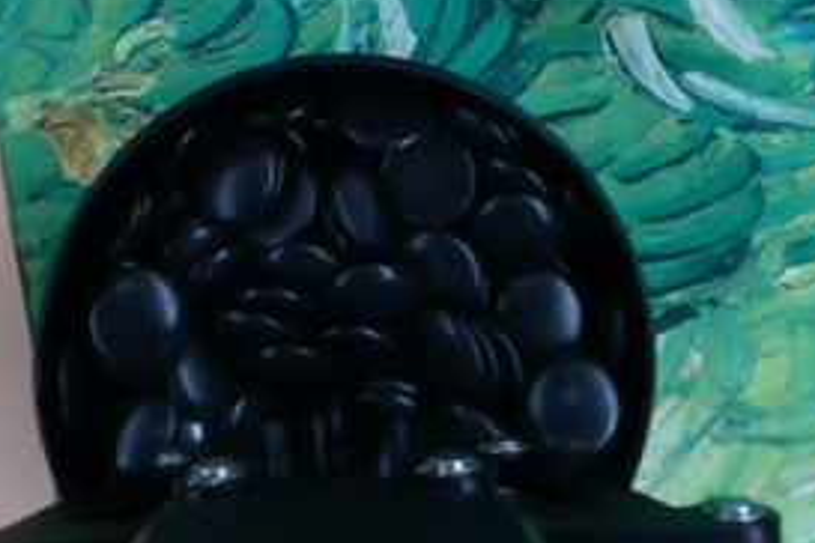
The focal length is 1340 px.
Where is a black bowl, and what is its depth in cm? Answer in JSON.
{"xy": [347, 267], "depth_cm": 29.3}
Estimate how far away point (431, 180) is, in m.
0.291
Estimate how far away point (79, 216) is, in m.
0.283
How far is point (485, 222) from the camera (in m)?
0.292
